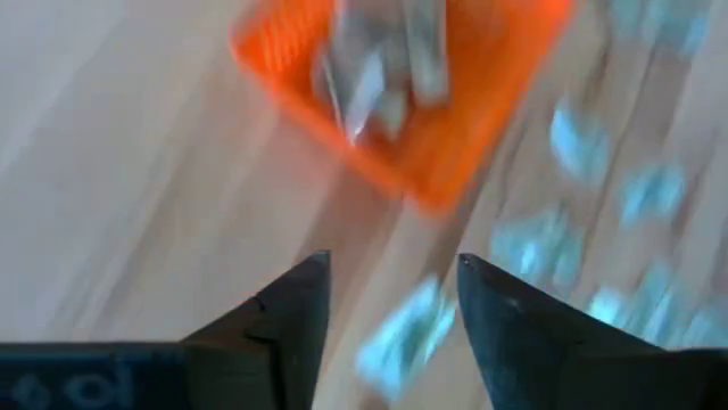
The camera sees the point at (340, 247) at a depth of 8.1 inches.
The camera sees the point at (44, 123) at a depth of 6.5 inches.
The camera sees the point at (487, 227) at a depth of 9.2 inches.
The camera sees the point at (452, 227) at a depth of 9.0 inches.
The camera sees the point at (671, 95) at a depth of 11.5 inches.
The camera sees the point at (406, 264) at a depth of 8.6 inches.
